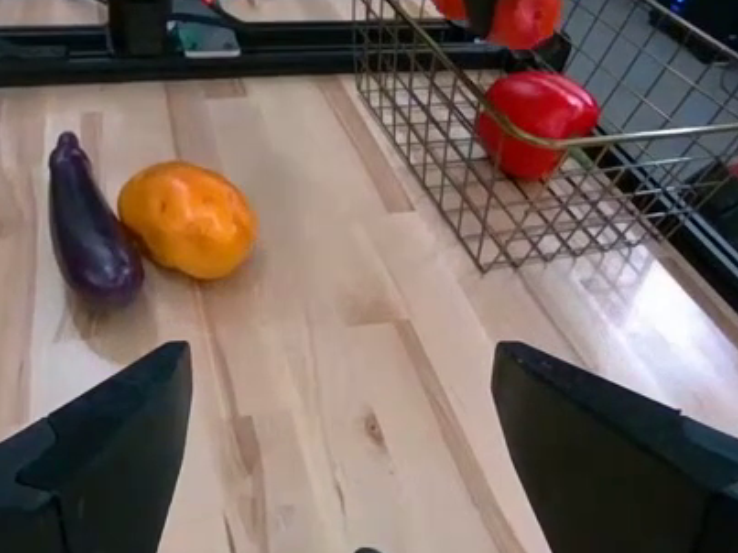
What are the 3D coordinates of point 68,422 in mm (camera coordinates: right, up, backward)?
(-37, -18, -70)

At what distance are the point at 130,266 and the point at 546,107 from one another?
0.324 metres

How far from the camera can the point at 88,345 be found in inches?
12.44

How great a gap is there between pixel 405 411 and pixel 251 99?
0.325 metres

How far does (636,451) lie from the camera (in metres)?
0.073

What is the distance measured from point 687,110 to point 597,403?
9.446ft

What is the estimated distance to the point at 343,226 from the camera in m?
0.423

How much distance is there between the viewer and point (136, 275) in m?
0.319

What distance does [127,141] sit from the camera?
44.8 cm

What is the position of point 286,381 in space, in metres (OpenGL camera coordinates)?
(-0.046, -0.058, -0.326)

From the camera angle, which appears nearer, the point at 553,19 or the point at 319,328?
the point at 319,328

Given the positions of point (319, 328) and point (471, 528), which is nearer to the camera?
point (471, 528)

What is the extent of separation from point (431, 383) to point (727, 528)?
285mm

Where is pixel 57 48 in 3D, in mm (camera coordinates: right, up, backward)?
(-268, 197, -482)

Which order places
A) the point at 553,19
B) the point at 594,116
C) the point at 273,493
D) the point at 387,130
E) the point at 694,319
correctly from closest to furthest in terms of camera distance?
1. the point at 273,493
2. the point at 553,19
3. the point at 694,319
4. the point at 594,116
5. the point at 387,130

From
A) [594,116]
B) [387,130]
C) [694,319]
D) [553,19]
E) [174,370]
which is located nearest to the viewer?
[174,370]

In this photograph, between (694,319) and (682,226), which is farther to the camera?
(682,226)

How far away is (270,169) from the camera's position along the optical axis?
455 millimetres

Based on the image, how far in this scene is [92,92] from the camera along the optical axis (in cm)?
48.8

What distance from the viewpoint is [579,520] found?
0.085 metres

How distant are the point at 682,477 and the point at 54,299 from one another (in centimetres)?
34.5

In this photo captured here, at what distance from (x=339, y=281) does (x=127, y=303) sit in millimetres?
134

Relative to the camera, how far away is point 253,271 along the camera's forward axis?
0.378 metres
